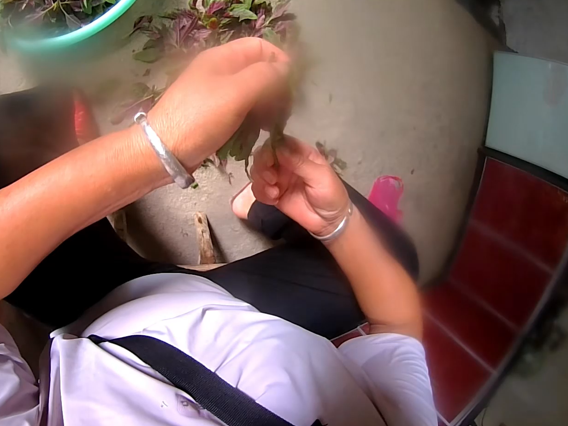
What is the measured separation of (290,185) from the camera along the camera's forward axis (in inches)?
12.13

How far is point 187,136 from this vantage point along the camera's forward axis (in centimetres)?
14.6

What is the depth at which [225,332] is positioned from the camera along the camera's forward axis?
0.22m

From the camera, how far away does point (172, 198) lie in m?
0.62

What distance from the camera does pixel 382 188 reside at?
0.91m

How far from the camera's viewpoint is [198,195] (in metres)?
0.66

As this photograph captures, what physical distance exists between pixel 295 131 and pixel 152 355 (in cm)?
65.0

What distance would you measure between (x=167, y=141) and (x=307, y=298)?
353 mm

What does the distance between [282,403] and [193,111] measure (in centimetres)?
20.2

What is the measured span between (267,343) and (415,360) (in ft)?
0.61

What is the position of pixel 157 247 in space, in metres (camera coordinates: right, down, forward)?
(-0.318, 0.092, 0.664)

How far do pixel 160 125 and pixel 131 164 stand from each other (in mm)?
28

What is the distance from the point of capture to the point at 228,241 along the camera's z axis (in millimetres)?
749

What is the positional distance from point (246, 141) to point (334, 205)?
12.5 cm

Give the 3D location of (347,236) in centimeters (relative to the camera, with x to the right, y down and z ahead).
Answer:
(7.2, 2.6, 31.6)

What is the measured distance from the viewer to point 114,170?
0.14 metres

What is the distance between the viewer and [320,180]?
26.5cm

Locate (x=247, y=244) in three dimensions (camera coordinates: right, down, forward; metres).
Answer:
(-0.100, 0.088, 0.779)
